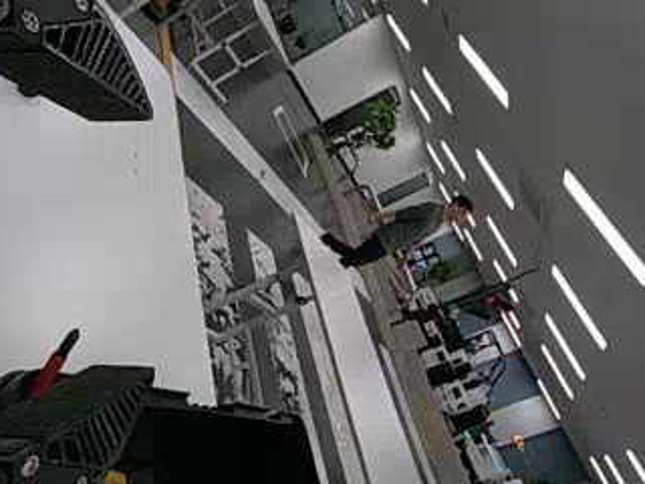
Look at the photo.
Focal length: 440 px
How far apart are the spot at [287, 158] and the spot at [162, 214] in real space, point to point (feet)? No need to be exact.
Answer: 17 feet
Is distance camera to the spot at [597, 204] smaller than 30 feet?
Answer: Yes
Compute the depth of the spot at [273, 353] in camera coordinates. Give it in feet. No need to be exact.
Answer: 9 feet
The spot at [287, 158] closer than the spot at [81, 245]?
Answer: No
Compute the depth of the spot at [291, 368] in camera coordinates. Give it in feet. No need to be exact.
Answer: 9 feet
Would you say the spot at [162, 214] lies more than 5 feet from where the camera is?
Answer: No
